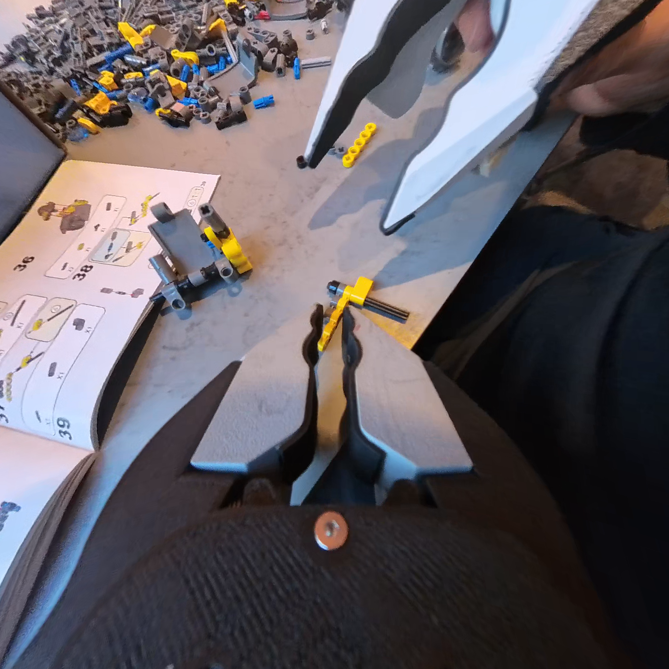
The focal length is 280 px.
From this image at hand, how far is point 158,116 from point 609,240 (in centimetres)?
39.1

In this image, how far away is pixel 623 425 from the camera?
0.12 meters

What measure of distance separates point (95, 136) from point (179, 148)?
7.6 cm

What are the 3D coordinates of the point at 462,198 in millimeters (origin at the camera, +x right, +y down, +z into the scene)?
(79, -85, 175)

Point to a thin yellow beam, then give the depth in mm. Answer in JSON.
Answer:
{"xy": [330, 327], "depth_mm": 148}

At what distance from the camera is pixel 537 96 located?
0.09 metres

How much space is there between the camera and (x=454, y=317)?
0.893 feet

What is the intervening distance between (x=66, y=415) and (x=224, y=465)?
12.8 centimetres

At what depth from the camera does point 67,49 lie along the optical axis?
256mm

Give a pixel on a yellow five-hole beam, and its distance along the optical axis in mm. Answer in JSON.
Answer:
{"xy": [359, 145], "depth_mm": 195}

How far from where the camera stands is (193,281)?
0.504 feet

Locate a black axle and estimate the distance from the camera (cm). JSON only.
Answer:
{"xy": [385, 309], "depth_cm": 15.0}

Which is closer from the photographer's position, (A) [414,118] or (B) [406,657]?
(B) [406,657]

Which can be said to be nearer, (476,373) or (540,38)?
(540,38)

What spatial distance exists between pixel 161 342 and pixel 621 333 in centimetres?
24.0

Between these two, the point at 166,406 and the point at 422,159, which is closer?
the point at 422,159

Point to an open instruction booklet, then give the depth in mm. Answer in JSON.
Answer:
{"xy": [72, 289], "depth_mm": 163}

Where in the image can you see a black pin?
[300, 161]

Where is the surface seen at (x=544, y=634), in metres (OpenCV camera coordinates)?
(0.029, 0.042, 0.039)

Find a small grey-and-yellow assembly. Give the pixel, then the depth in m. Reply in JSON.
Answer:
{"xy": [199, 253], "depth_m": 0.168}

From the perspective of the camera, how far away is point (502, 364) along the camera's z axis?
0.623 feet

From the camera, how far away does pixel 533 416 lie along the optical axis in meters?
0.15

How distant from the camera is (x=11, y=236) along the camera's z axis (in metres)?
0.19
